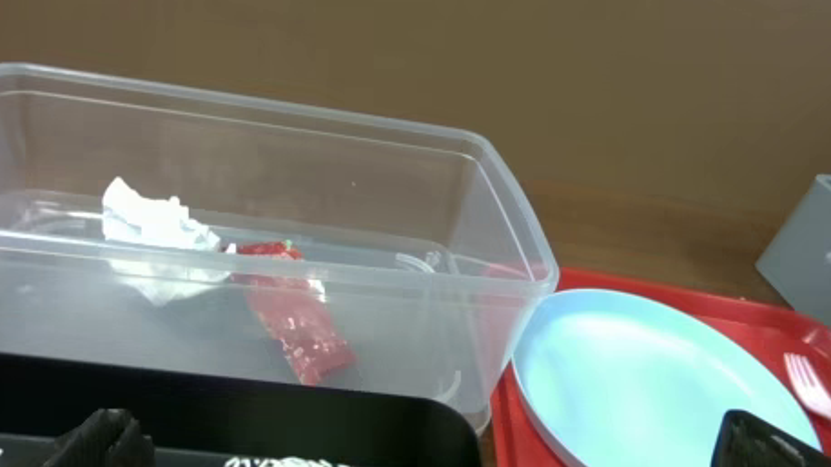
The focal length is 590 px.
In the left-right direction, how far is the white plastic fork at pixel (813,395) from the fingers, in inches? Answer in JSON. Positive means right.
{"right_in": 10.3}
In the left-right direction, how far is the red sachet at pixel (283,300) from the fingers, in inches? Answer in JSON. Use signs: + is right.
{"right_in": -2.5}
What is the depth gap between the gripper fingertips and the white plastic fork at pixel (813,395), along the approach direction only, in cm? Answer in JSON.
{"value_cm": 24.3}
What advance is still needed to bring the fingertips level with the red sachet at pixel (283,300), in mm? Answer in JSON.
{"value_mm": 143}
